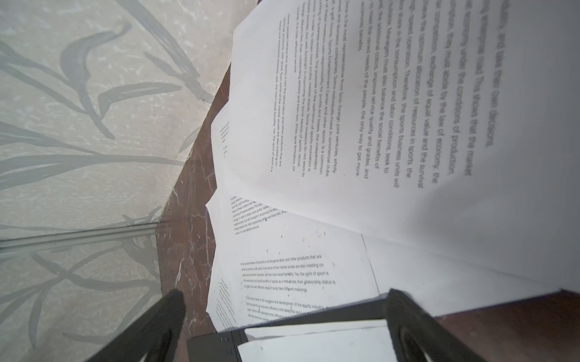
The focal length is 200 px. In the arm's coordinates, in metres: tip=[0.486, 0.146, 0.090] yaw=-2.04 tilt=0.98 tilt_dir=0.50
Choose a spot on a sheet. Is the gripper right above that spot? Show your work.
Sheet: pixel (403, 133)
Where the gripper would land: (363, 261)
Error right in the picture ≈ 0.028 m
Error up in the picture ≈ 0.078 m
Picture right, in the arm's axes = (cos(yaw), sin(yaw)) = (cos(-2.04), sin(-2.04)) = (-0.452, -0.892)
Picture up, in the arm's axes = (-sin(yaw), cos(yaw)) = (0.892, -0.452)
Move = error right × picture right + error up × picture up = 0.028 × (-0.452, -0.892) + 0.078 × (0.892, -0.452) = (0.057, -0.060) m
Target = tip + move = (0.486, 0.146) + (0.057, -0.060) = (0.543, 0.086) m
Length of the move = √(0.057² + (-0.060)²) = 0.083 m
Lined up (within 0.02 m)? 0.083 ≥ 0.02, so no
